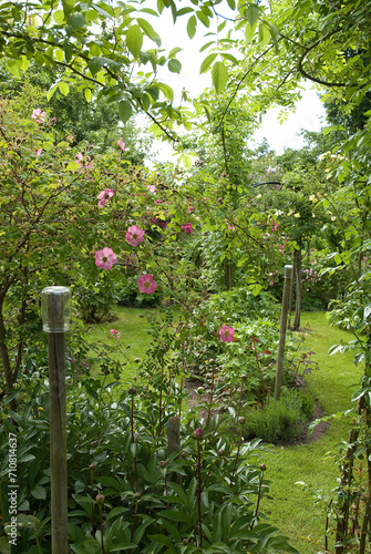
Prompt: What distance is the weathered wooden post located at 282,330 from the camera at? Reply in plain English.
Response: I'd say 3.71 m.

